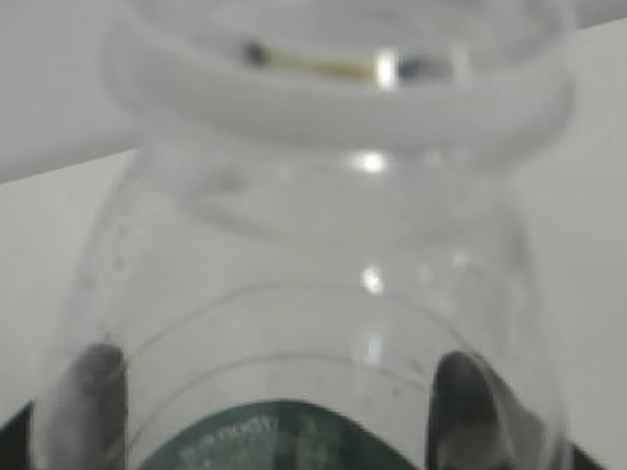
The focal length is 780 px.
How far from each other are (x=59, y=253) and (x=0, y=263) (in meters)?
0.02

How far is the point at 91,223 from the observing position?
306mm

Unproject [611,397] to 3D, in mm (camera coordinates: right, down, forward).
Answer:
(91, 50, 251)

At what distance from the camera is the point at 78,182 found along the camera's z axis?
326 mm

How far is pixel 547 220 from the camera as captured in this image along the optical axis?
0.32 meters

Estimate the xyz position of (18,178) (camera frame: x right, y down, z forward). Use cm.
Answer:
(-13.1, -2.5, 33.9)

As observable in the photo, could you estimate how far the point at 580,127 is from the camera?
14.53 inches

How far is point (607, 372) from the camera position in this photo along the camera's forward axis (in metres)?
0.26

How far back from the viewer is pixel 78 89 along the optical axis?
1.079 feet

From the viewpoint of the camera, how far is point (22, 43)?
0.30 metres

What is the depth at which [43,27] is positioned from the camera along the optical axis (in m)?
0.31

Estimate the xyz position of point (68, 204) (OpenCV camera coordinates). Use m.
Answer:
(-0.100, -0.012, 0.314)

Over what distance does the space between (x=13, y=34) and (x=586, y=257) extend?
0.24m

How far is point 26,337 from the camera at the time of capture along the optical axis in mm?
259
